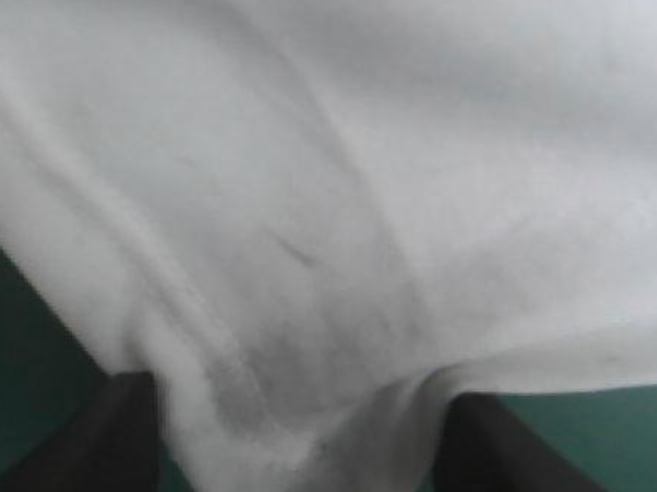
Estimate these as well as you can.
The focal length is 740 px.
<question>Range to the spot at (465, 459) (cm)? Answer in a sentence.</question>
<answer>The spot at (465, 459) is at a depth of 10.6 centimetres.</answer>
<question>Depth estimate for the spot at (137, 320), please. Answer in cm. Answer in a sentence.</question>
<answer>From the viewpoint of this photo, the spot at (137, 320) is 10.8 centimetres away.</answer>
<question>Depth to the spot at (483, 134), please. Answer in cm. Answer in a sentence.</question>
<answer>The estimated depth of the spot at (483, 134) from the camera is 9.2 centimetres.</answer>
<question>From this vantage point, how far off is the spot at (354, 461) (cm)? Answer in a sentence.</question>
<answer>The spot at (354, 461) sits 11.9 centimetres from the camera.</answer>
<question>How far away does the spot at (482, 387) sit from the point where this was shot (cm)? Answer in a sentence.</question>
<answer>The spot at (482, 387) lies at roughly 11.0 centimetres from the camera.</answer>
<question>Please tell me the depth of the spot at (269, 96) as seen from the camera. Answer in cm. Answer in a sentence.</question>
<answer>Seen from the camera, the spot at (269, 96) lies at a depth of 9.2 centimetres.</answer>
